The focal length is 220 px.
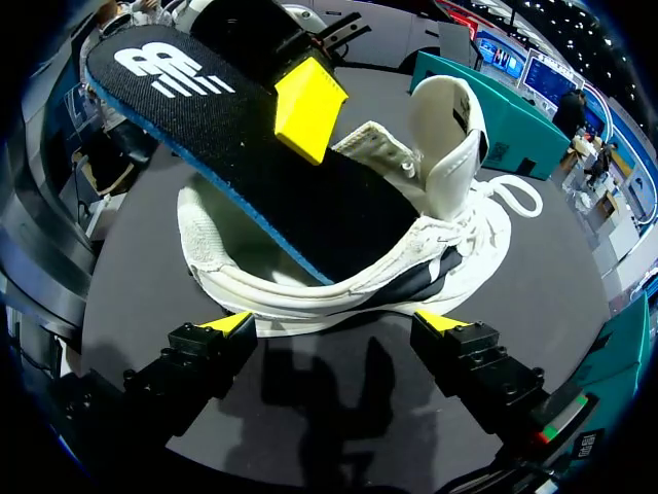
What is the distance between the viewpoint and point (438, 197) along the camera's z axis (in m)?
0.094

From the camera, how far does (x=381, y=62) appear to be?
181.2 cm

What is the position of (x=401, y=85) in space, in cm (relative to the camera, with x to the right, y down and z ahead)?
(21.3, -47.5, 54.6)

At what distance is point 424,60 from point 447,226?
0.563m

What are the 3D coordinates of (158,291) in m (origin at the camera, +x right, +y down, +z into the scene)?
(-0.180, 0.057, 0.166)

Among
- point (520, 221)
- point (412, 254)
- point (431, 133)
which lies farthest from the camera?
point (520, 221)

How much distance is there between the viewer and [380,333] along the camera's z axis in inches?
6.52

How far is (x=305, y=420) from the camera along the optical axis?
0.122 m

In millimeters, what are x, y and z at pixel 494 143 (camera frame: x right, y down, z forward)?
(272, -158, 272)

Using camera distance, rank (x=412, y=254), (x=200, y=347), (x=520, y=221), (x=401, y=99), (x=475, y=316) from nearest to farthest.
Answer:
(x=200, y=347)
(x=412, y=254)
(x=475, y=316)
(x=520, y=221)
(x=401, y=99)

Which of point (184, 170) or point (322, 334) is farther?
point (184, 170)

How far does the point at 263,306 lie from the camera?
0.343ft

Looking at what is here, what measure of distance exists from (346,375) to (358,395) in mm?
20

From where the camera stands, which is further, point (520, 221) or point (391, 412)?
point (520, 221)

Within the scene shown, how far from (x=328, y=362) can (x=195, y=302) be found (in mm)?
131

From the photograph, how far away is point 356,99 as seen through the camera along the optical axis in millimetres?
431

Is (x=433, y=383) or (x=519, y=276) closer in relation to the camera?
(x=433, y=383)

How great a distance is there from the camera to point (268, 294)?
0.098 meters

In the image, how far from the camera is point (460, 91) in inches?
3.01

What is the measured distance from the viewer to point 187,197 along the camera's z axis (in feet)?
0.269

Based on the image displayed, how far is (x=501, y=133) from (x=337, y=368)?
1.319 feet

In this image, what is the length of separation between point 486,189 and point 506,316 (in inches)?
5.87

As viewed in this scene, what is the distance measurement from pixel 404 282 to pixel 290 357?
107 mm
